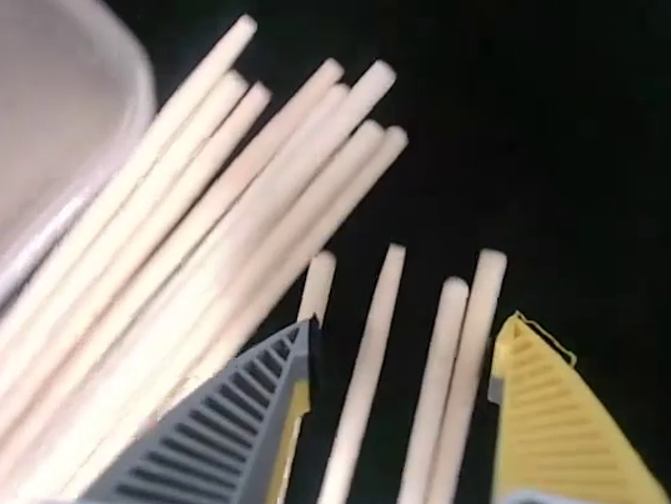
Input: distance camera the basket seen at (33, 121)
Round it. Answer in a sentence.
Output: From the lens, the basket seen at (33, 121) is about 13 centimeters away.
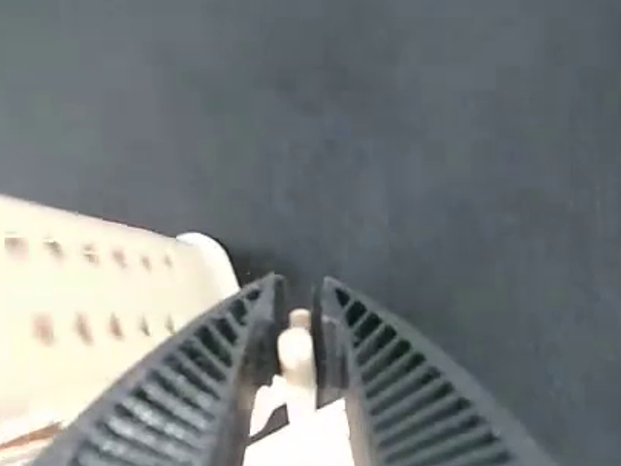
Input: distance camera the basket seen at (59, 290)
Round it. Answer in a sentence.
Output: From the lens, the basket seen at (59, 290) is about 20 centimeters away.
